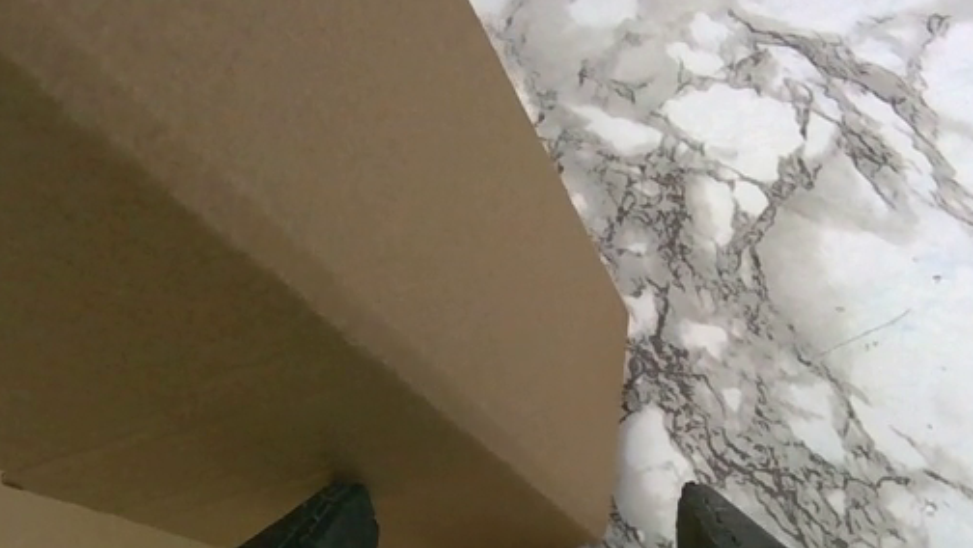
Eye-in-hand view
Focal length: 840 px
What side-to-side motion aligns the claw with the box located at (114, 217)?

0.036 metres to the left, approximately.

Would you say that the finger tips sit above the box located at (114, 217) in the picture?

No.

